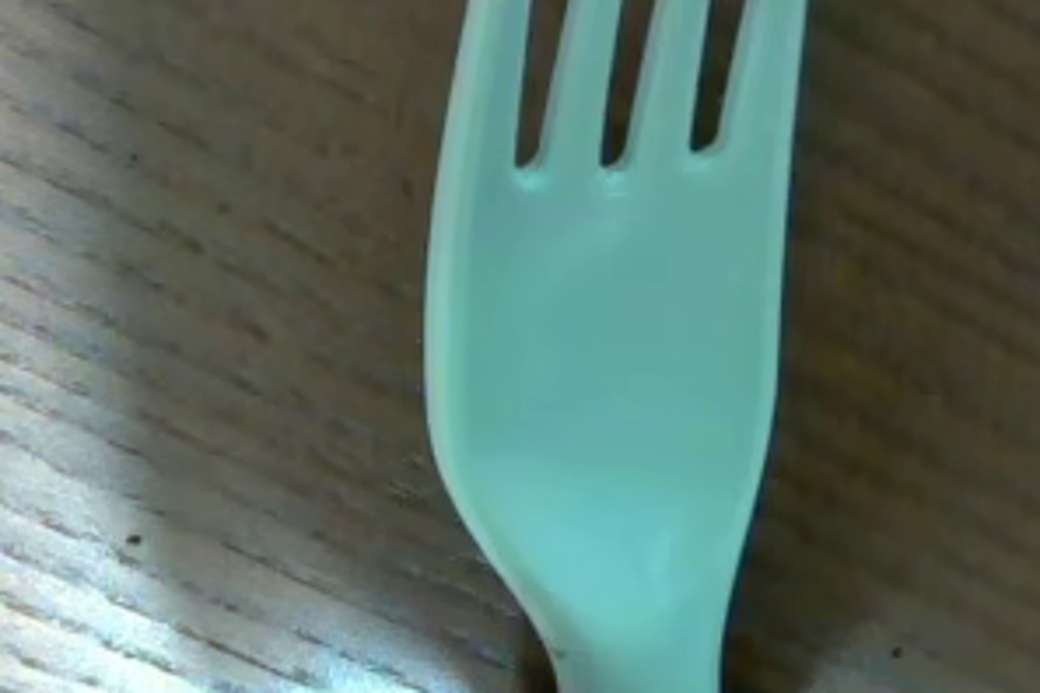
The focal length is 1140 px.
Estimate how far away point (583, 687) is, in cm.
9.3
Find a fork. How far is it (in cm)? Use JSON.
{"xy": [600, 264], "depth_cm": 8.1}
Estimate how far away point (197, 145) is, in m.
0.081
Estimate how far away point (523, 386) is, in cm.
8.4
